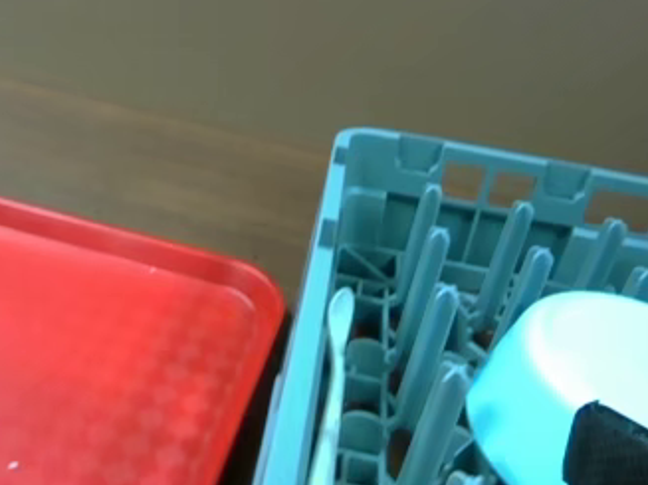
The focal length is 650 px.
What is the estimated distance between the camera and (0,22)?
0.642 metres

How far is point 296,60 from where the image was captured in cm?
59.9

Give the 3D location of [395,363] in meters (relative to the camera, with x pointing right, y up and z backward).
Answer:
(0.038, -0.065, -0.362)

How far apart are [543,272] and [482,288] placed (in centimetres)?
7.5

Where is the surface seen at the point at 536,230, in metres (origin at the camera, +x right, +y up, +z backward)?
(0.137, 0.009, -0.434)

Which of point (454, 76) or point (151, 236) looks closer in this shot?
point (151, 236)

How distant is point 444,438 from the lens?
0.264m

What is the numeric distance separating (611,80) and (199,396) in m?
0.432

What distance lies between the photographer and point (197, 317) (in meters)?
0.386

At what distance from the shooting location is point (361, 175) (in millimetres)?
426

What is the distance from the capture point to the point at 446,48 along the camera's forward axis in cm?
56.6

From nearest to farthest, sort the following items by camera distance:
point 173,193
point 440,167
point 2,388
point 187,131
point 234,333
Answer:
1. point 2,388
2. point 234,333
3. point 440,167
4. point 173,193
5. point 187,131

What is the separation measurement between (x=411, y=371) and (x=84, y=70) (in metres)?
0.506

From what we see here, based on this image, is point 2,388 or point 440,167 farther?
point 440,167

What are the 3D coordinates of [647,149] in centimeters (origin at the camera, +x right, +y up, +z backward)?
(27.5, 8.1, -57.4)

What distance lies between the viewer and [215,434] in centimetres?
31.5

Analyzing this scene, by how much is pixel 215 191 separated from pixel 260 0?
7.48 inches

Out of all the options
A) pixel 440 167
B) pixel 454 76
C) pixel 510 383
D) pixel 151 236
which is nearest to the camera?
pixel 510 383

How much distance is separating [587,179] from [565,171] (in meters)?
0.014

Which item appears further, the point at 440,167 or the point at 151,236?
the point at 151,236

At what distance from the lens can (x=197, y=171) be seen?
0.556 m

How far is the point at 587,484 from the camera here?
97mm

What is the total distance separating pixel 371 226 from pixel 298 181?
147mm
